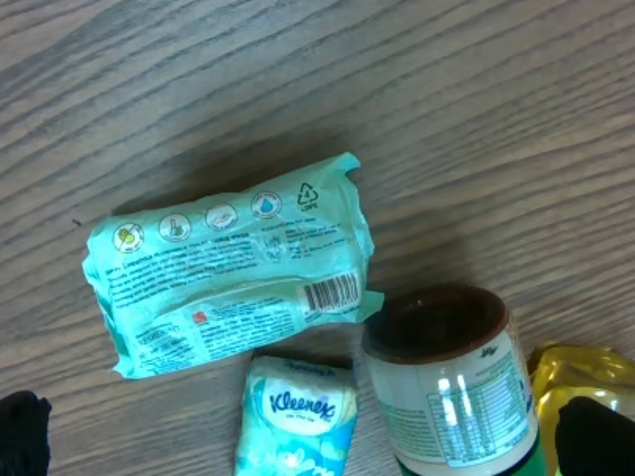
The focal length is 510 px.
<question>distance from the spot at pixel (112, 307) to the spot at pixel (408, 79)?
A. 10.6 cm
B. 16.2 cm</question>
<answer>B</answer>
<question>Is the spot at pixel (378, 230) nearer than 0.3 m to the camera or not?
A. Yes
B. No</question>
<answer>A</answer>
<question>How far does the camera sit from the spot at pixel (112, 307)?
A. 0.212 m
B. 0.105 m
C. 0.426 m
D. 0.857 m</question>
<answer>A</answer>
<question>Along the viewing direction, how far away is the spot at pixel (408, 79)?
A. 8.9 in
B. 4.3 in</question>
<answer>A</answer>
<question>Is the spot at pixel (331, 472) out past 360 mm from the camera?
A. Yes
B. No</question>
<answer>B</answer>
